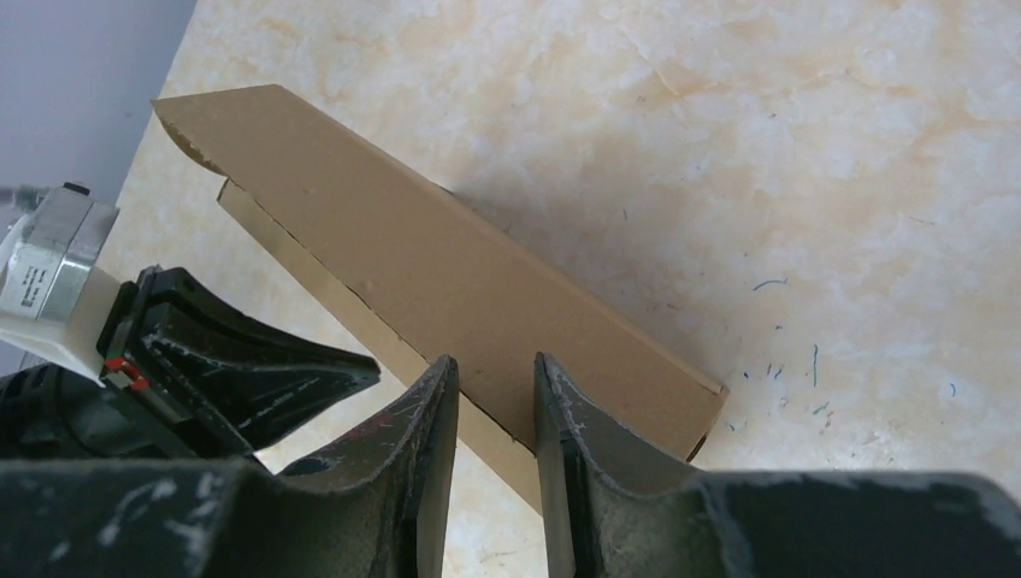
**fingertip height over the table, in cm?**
22.6 cm

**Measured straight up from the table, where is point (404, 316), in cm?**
21.7 cm

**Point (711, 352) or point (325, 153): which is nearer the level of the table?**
Point (711, 352)

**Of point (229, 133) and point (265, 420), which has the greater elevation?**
Point (229, 133)

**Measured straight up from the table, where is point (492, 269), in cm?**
18.2 cm

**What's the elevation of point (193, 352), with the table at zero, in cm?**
20.4 cm

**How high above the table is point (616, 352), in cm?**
17.5 cm

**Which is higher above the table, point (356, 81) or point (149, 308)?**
Point (149, 308)

